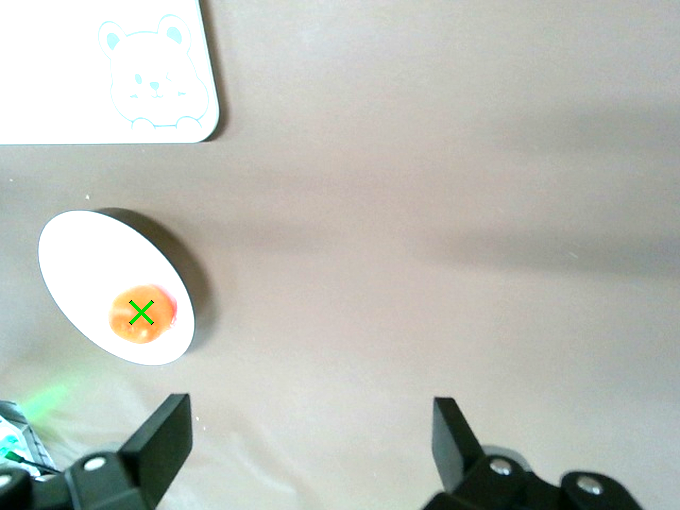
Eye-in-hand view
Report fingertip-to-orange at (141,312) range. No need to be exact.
approx. 404 mm

